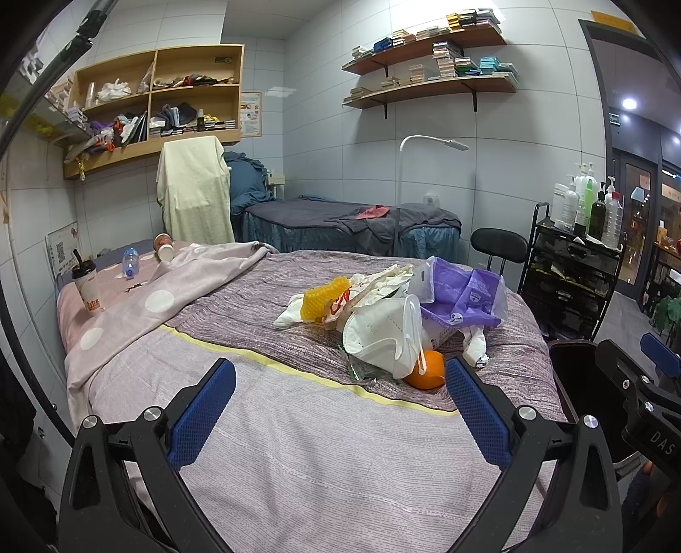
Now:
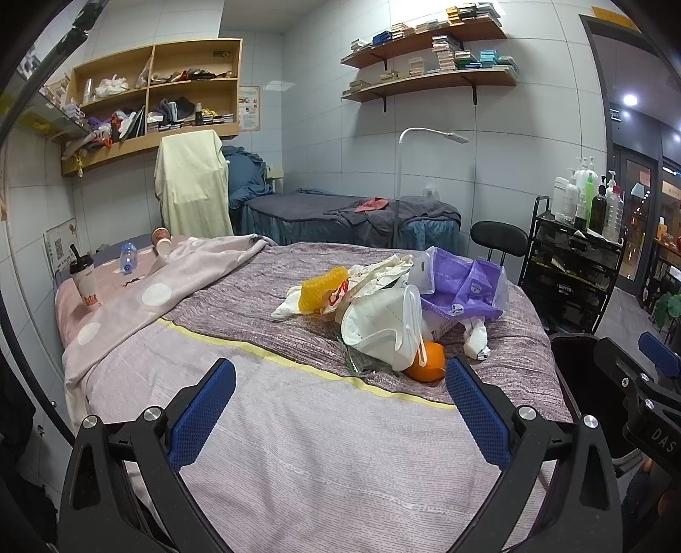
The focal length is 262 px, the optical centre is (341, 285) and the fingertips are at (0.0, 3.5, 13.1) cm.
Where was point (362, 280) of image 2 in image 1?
[363, 290]
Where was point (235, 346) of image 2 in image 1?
[238, 353]
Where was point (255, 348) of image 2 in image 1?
[258, 355]
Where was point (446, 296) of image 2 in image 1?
[446, 305]
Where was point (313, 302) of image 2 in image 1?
[314, 311]
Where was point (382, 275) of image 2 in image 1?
[383, 285]
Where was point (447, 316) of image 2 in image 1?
[446, 324]
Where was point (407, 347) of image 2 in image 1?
[406, 356]
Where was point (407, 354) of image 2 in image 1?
[407, 363]
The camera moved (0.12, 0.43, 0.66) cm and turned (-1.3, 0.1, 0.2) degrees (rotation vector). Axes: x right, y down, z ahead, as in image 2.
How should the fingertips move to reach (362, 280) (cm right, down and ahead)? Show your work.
In image 1: (363, 290)
Lens distortion: small
With the camera's turn undone = (363, 290) rotated by (1.3, -0.1, -0.2) degrees = (363, 284)
Disparity in y = 284 − 280 = 4 px, too small to triangulate
Depth by eye ≈ 31.6 cm
Right of the camera = (x − centre x) × depth / focal length = (362 − 341) × 31.6 / 262 = 2.5 cm
Down from the camera = (y − centre y) × depth / focal length = (280 − 285) × 31.6 / 262 = -0.6 cm
Offset = (right, down, depth) − fingertips = (2.5, -0.6, 31.6) − (0.0, 3.5, 13.1) = (2.5, -4.1, 18.5) cm
Between the fingers? no
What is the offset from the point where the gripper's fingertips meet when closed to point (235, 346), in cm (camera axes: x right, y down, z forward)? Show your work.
In image 1: (238, 353)
Lens distortion: small
With the camera's turn undone = (238, 353) rotated by (1.3, -0.1, -0.2) degrees = (238, 347)
Disparity in x = 238 − 235 = 3 px, too small to triangulate
Depth by eye ≈ 31.6 cm
Right of the camera ≈ -13.9 cm
Down from the camera ≈ 7.9 cm
Offset = (right, down, depth) − fingertips = (-13.9, 7.9, 31.6) − (0.0, 3.5, 13.1) = (-13.9, 4.4, 18.5) cm
Between the fingers? no
